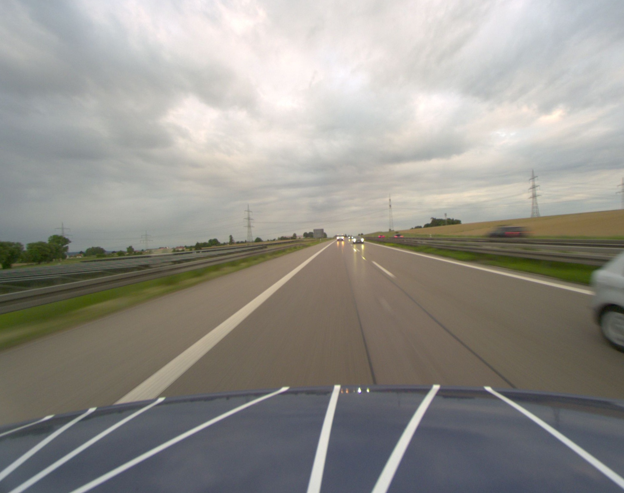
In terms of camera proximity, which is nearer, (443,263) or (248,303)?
(248,303)

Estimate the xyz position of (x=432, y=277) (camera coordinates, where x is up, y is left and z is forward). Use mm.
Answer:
(-1150, -4490, 10471)

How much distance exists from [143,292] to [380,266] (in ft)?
33.2

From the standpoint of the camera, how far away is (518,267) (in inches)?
216

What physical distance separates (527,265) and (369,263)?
1150 centimetres

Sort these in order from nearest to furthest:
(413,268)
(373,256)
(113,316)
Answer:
(113,316) → (413,268) → (373,256)

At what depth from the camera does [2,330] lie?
6.80 metres

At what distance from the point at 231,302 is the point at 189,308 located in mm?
987

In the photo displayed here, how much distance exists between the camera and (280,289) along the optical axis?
962 cm

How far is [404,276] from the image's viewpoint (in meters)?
11.0

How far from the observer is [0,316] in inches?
207

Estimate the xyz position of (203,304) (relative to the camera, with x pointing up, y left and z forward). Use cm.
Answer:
(-150, 277, 798)

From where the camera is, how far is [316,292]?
8723 mm

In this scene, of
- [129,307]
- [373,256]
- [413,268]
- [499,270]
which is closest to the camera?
[499,270]

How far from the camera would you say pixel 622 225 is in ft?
174

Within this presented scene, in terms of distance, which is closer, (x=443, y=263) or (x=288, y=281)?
(x=288, y=281)

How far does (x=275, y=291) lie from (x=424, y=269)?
710 cm

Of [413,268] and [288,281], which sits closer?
[288,281]

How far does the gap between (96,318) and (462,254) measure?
17.4 meters

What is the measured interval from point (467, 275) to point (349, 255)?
13.3 metres

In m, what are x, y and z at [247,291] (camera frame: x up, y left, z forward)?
(-1.41, 1.97, 9.42)

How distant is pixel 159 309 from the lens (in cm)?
760

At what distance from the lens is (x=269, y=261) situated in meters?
20.9
